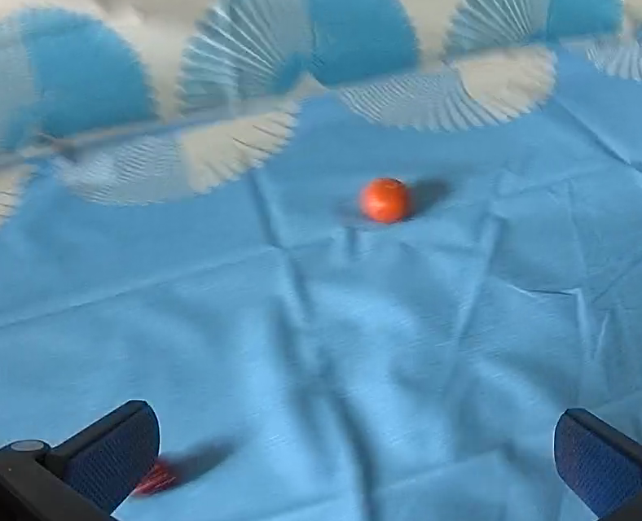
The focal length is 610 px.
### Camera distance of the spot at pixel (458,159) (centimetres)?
52.9 centimetres

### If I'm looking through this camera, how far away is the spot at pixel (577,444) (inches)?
4.6 inches

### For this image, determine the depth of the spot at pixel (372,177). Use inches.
20.5 inches

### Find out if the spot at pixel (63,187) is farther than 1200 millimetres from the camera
nope

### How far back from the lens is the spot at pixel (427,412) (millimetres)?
330 millimetres

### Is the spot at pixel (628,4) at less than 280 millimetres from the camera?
nope

